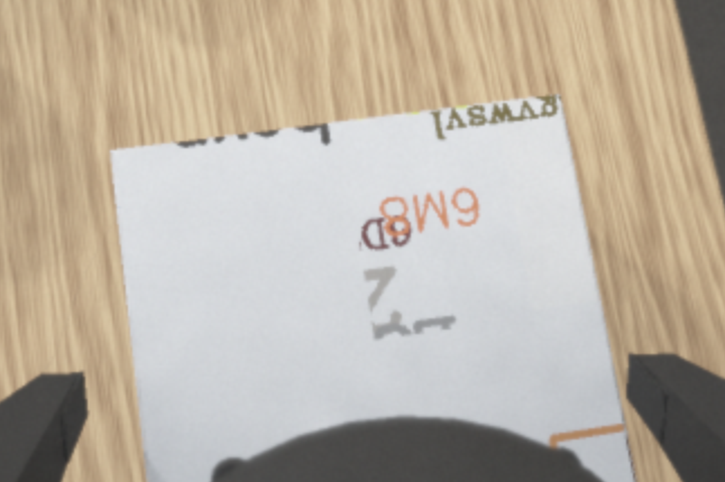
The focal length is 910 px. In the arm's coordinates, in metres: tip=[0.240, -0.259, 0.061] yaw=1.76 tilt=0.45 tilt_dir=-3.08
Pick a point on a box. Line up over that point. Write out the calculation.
Box: at (364, 288)
Spot straight below the gripper: (354, 382)
Offset right in the picture ≈ 0.002 m
Offset up in the picture ≈ 0.016 m
Picture right, in the arm's axes = (cos(yaw), sin(yaw)) = (cos(1.76), sin(1.76)) = (-0.188, 0.982)
Picture up, in the arm's axes = (-sin(yaw), cos(yaw)) = (-0.982, -0.188)
Move = offset right × picture right + offset up × picture up = 0.002 × (-0.188, 0.982) + 0.016 × (-0.982, -0.188) = (-0.016, -0.001) m
New position = tip + move = (0.240, -0.259) + (-0.016, -0.001) = (0.224, -0.260) m
Distance to move = √((-0.016)² + (-0.001)²) = 0.016 m
Lined up before the move (within 0.02 m)? 0.016 < 0.02, so yes
